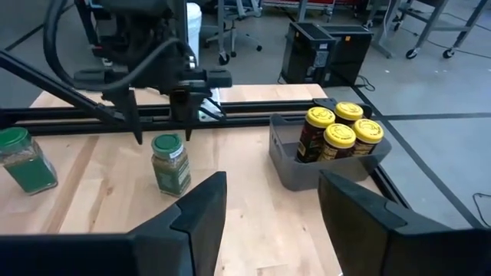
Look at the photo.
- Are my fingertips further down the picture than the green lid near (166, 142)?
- yes
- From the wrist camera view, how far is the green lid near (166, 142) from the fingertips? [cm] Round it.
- ~29 centimeters
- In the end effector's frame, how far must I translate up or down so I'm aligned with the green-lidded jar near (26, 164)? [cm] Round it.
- down 11 centimeters
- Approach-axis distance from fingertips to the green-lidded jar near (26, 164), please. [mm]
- ~235 millimeters
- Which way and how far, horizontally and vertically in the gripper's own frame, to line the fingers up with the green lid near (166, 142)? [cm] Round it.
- left 13 centimeters, down 8 centimeters
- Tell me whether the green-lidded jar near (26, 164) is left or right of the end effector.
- left
